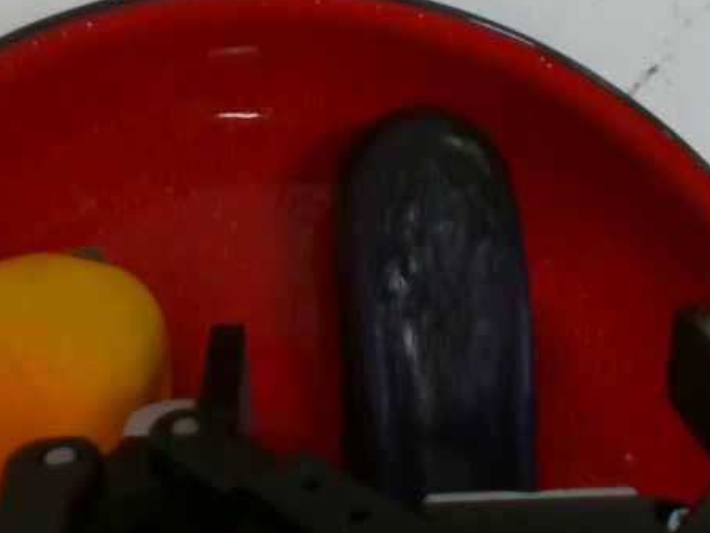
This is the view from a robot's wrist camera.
18in: is the point at (296, 200) farther than that from the camera? True or false?
Answer: false
Along the viewing direction, how far away is the point at (201, 190) in inches? Tell me briefly.
Answer: Its depth is about 9.2in.
How far from the camera would you say the dark purple eggplant at (435, 280) is in inches? Tell me briefly. It may not be in the frame, in which case answer 'N/A'.
Answer: 7.7in or so.
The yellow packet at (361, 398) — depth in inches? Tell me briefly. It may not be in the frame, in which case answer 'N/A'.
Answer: N/A
